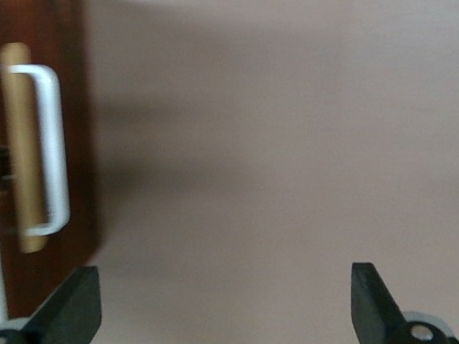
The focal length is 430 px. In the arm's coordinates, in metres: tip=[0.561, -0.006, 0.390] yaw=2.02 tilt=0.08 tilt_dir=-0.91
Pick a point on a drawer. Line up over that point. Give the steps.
Drawer: at (79, 120)
Going straight down, the gripper lands at: (267, 99)
Offset right in the picture: about -0.228 m
Offset up in the picture: about -0.020 m
Picture right, in the arm's axes = (cos(yaw), sin(yaw)) = (cos(2.02), sin(2.02)) = (-0.434, 0.901)
Picture up, in the arm's axes = (-sin(yaw), cos(yaw)) = (-0.901, -0.434)
Move = offset right * picture right + offset up * picture up = -0.228 * (-0.434, 0.901) + (-0.020) * (-0.901, -0.434) = (0.117, -0.197) m
Target = tip + move = (0.561, -0.006) + (0.117, -0.197) = (0.678, -0.203) m
Distance to move = sqrt(0.117^2 + (-0.197)^2) = 0.229 m
Lined up to begin with (within 0.02 m)? 0.229 >= 0.02, so no
